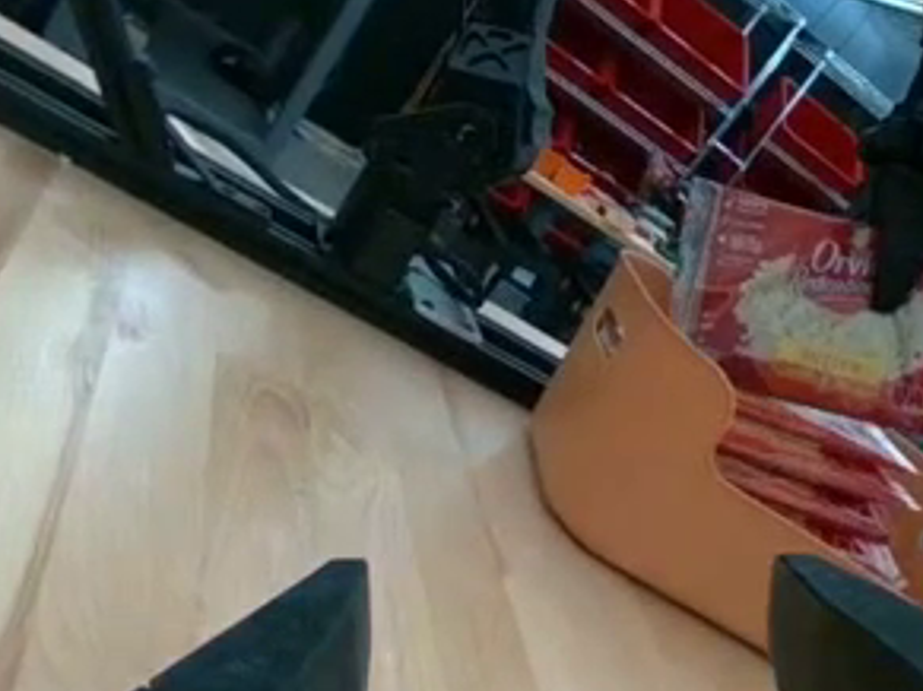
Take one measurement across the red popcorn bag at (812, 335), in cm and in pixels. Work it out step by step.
Actual span ≈ 9.8 cm
Opposite edges: (796, 401), (842, 220)
Span in the image = √((842 - 796)² + (401 - 220)²) = 187 px
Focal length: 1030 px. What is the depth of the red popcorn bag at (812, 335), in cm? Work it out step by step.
Depth = focal length × actual span / span in the image = 1030 × 9.8 / 187 = 54.0 cm
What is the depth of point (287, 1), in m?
2.966
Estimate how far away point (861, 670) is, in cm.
8.5
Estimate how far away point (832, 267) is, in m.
0.530
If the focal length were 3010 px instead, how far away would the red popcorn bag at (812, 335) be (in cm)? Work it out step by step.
Depth = focal length × actual span / span in the image = 3010 × 9.8 / 187 = 157.7 cm
